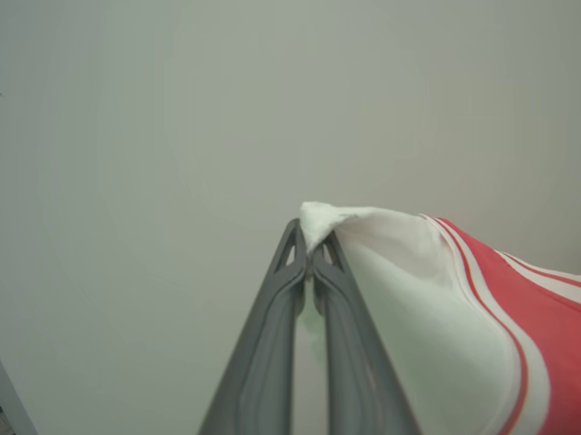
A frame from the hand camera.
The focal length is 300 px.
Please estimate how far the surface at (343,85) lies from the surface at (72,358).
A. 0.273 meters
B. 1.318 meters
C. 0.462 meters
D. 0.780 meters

C

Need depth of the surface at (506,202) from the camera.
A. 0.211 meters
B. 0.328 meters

B

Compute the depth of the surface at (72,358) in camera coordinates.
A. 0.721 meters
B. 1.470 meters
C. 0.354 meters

C

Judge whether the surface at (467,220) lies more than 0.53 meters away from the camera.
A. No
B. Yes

A

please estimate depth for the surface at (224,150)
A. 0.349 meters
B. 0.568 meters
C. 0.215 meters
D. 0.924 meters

A

